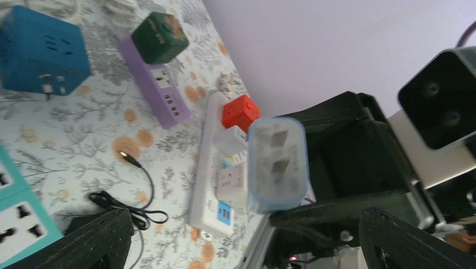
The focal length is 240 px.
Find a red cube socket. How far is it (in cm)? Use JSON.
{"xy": [242, 113], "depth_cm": 48.5}
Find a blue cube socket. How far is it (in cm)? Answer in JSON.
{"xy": [44, 56], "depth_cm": 22.3}
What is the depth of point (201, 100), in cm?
53.2
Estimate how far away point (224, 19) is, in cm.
79.7
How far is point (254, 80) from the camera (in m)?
0.814
